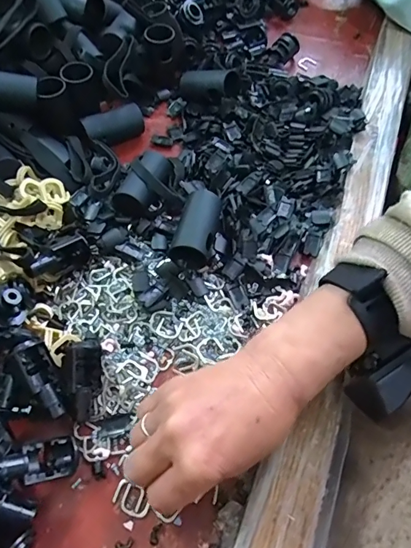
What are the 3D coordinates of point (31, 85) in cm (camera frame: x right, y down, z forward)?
(-15.9, -17.3, 38.2)

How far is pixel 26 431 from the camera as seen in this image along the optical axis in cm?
29.7

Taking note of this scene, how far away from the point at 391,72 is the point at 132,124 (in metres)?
0.300

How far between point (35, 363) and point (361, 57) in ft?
1.654

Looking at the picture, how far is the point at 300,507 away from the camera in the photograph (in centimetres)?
25.9

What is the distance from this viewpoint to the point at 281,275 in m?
0.352

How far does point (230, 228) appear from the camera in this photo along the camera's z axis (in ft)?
1.187

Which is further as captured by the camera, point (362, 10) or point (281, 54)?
point (362, 10)

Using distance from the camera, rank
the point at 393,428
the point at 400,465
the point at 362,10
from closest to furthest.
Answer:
the point at 400,465
the point at 393,428
the point at 362,10

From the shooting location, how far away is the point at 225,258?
35.5 centimetres

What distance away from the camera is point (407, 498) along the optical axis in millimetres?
254

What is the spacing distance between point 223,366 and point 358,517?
0.133 m

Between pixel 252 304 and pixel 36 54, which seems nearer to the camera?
pixel 252 304

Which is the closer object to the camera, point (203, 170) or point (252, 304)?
point (252, 304)

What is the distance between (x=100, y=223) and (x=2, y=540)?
233 mm

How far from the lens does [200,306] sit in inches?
13.21

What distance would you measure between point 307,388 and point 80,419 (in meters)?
0.157

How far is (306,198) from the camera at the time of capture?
1.260ft

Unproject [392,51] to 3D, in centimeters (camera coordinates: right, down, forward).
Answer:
(22.2, -26.4, 49.4)

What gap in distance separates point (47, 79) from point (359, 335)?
362 mm

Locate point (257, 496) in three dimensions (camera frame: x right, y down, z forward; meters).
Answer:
(0.033, 0.141, 0.263)

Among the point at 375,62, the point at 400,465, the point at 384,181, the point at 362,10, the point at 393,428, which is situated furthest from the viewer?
the point at 362,10

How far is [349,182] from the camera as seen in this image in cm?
39.2
